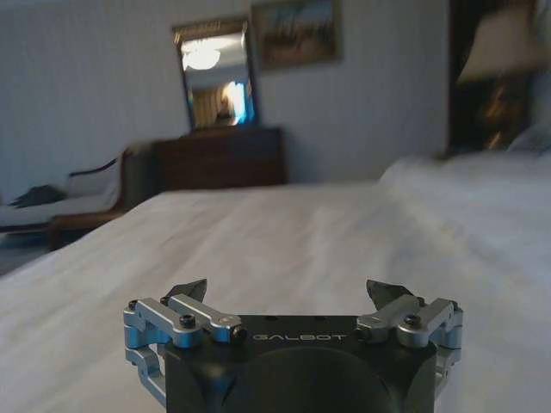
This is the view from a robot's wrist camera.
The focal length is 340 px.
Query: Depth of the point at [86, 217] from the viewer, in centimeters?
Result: 163.9 cm
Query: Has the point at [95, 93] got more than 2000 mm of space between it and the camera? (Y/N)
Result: Y
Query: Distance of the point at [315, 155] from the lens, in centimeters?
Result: 337.6 cm
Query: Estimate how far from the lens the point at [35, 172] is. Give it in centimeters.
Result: 363.5 cm
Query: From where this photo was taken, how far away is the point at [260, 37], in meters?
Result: 3.124 m
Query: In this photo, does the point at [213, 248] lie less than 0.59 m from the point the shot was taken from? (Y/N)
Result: N
